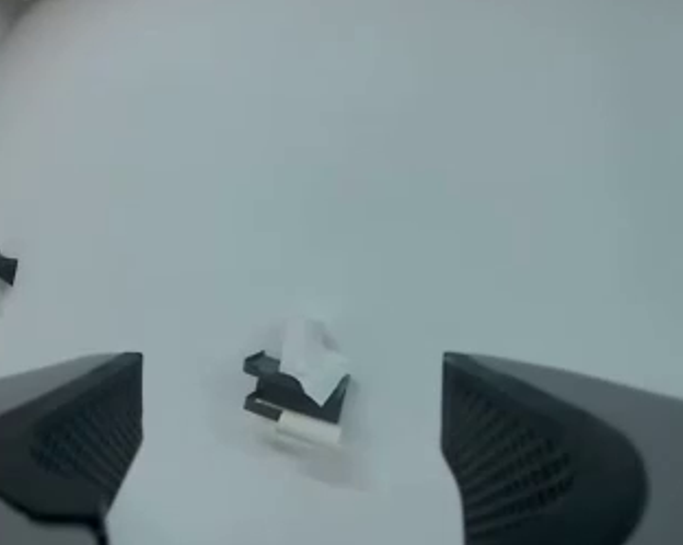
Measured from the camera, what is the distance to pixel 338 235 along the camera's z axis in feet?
2.011

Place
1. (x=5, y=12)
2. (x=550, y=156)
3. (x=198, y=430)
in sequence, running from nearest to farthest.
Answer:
(x=550, y=156) → (x=198, y=430) → (x=5, y=12)

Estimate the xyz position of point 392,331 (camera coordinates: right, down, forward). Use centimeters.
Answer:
(8.9, 10.2, 58.5)

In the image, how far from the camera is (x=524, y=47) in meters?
0.559

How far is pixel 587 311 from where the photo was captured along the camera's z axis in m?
0.524

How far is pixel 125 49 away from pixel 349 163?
887 mm

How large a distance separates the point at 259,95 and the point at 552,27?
27.09 inches

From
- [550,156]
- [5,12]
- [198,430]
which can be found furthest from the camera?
[5,12]

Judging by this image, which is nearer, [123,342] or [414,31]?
[414,31]

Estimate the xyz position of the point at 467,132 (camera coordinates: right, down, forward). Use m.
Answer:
(0.245, -0.254, 0.578)

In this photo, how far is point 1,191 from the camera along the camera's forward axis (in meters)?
0.852

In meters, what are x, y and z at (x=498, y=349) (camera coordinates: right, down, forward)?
(0.261, 0.133, 0.551)

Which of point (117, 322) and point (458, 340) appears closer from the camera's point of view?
point (458, 340)

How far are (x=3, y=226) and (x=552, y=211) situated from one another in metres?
1.613

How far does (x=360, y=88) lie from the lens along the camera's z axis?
621 mm

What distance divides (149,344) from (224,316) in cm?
20.7

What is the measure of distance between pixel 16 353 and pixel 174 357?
665mm

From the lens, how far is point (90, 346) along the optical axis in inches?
27.87

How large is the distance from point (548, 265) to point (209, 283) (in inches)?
25.08

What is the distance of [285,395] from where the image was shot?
24.05 inches

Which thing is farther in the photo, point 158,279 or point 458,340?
point 158,279

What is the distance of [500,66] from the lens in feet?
1.865

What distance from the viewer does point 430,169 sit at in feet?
1.928
